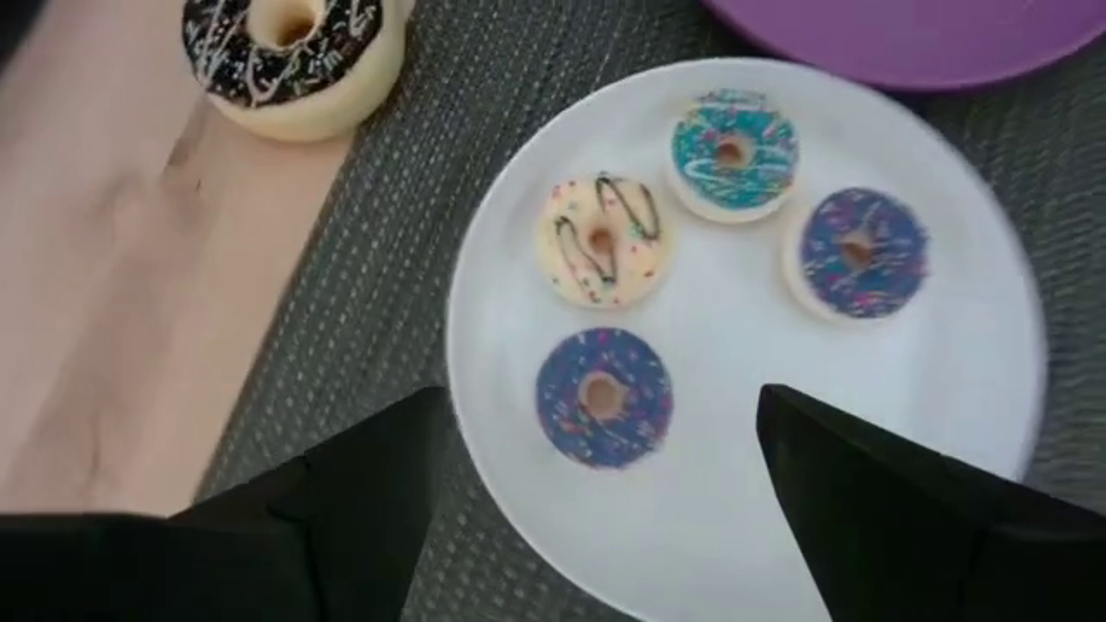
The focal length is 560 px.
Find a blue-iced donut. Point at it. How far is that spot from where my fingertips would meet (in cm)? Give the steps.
Where the fingertips would meet: pixel (608, 414), depth ≈ 11.0 cm
Blue-iced donut: pixel (605, 387), depth ≈ 19.0 cm
Forward = object depth − fingertip depth = 19.0 − 11.0 = 8.0 cm
Right of the fingertips ≈ 0.6 cm
Down from the fingertips ≈ 0.5 cm
Straight-line distance = √(forward² + right² + down²) = √(8.0² + 0.6² + 0.5²) = 8.0 cm
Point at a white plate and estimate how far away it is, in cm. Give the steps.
Location: (666, 534)
Edges: (503, 508), (964, 165)
Size in the image = √((964 − 503)² + (508 − 165)²) = 575 px
Actual size ≈ 19.7 cm
Depth = focal length × actual size ÷ size in the image = 560 × 19.7 ÷ 575 = 19.2 cm
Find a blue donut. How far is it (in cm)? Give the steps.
Location: (870, 291)
Edges: (864, 189), (864, 318)
Size in the image = 318 − 189 = 129 px
Actual size ≈ 4.6 cm
Depth = focal length × actual size ÷ size in the image = 560 × 4.6 ÷ 129 = 20.0 cm
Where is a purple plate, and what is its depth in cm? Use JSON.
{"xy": [896, 44], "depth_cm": 21.6}
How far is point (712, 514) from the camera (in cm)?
19.6
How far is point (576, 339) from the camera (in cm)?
19.5
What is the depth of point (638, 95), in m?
0.20
